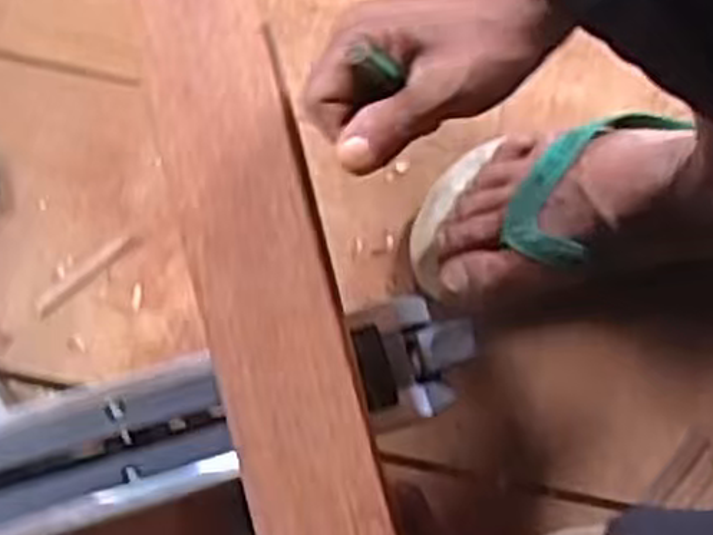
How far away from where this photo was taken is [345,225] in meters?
0.67

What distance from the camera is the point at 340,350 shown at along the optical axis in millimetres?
522

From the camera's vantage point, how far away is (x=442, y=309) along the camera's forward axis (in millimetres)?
626

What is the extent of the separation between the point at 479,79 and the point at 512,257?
0.510ft

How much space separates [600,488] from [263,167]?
282 millimetres

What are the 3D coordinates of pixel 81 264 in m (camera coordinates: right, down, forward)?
(-0.167, -0.002, 0.652)

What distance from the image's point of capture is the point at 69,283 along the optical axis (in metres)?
0.65

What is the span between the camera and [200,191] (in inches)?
20.93

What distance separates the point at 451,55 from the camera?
475 millimetres

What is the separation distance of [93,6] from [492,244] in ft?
0.99

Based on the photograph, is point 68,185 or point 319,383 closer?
point 319,383

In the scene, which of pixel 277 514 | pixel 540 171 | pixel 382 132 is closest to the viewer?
pixel 382 132

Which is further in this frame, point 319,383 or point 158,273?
point 158,273

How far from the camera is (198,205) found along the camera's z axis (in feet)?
1.75

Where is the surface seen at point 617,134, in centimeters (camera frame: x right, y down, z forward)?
(15.6, -8.0, 63.1)

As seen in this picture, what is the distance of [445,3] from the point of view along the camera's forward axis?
0.49 metres

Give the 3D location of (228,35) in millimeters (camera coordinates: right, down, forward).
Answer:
(-64, -117, 535)

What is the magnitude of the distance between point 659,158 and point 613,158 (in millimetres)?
30

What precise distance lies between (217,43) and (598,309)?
27.9 centimetres

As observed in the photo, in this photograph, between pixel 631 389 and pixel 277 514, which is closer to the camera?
pixel 277 514

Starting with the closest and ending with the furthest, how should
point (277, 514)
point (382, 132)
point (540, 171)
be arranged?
point (382, 132)
point (277, 514)
point (540, 171)

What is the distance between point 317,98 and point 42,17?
0.940 ft

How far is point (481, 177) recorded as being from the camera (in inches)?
25.22
